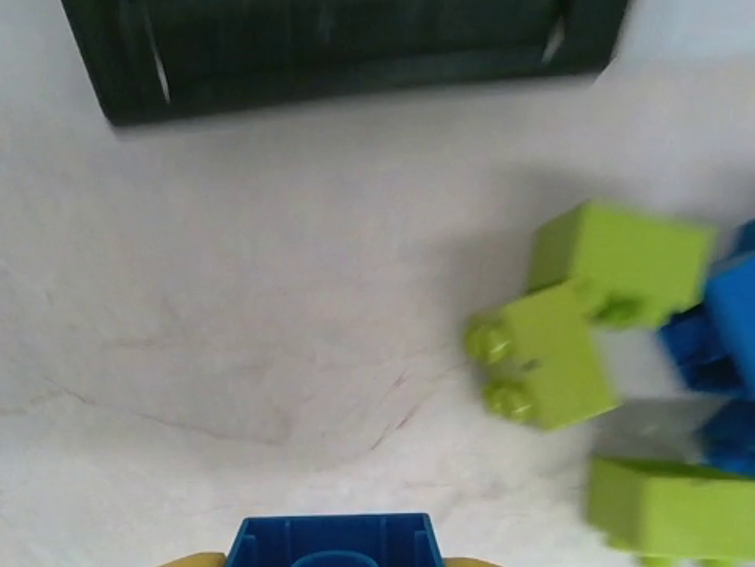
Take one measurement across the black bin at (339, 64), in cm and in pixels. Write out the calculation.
Real size ≈ 11.9 cm
Opposite edges: (79, 51), (613, 51)
Apparent size = 613 - 79 = 534 px
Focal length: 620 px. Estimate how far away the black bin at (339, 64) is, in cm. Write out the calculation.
Distance = focal length * real size / apparent size = 620 * 11.9 / 534 = 13.8 cm
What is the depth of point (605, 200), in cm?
17.7
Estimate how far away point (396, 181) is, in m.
0.174
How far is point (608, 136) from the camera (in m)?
0.177
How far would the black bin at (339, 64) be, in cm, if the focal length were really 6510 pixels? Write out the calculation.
Distance = focal length * real size / apparent size = 6510 * 11.9 / 534 = 145.1 cm
